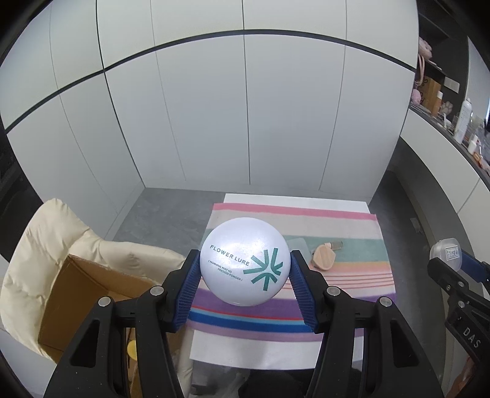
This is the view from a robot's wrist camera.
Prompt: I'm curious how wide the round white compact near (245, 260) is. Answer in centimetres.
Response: Roughly 5.8 cm.

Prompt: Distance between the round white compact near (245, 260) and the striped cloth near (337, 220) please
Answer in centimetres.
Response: Roughly 56.3 cm.

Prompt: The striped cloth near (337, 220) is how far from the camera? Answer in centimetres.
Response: Roughly 57.5 cm.

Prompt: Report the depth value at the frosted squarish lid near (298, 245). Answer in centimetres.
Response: Roughly 49.7 cm.

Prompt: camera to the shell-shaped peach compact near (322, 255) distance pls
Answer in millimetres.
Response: Roughly 460 mm.

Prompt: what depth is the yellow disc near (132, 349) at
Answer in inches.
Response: Roughly 11.5 in.

